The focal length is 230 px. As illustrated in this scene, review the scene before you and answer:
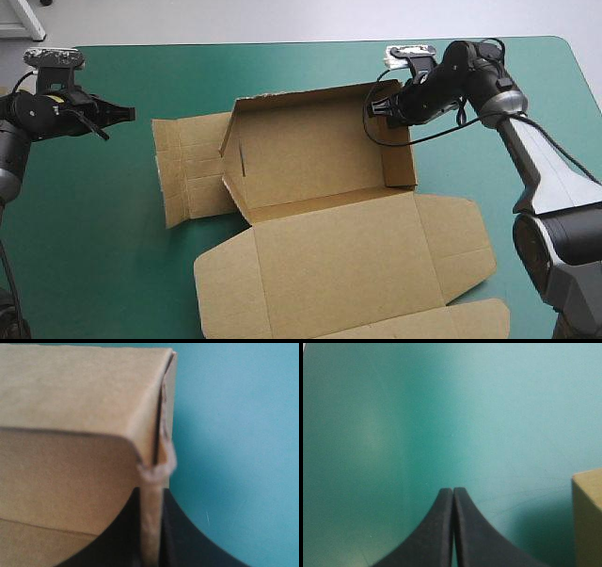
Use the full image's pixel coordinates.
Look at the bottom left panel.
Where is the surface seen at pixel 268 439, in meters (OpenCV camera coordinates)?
(0.103, -0.004, 0.200)

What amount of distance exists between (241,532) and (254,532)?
0.40 inches

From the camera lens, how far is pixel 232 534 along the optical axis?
20.5 centimetres

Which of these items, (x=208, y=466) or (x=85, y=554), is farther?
(x=208, y=466)

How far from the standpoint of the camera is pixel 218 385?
21.1 cm

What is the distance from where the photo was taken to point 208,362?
0.699 feet

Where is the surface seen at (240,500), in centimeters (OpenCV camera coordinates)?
(8.0, 5.0, 20.4)

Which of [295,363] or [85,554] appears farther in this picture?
[295,363]

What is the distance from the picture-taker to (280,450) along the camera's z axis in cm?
19.7

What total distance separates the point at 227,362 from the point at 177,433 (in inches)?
3.07

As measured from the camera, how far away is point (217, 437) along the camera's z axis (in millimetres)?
210

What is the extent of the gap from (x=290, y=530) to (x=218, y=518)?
5.9 cm

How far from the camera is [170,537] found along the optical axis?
0.075m

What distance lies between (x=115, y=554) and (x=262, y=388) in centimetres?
19.2

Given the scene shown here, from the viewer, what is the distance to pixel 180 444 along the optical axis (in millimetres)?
217

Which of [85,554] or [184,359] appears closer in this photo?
[85,554]

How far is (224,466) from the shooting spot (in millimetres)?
208

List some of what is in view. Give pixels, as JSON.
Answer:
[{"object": "board", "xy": [152, 530]}]
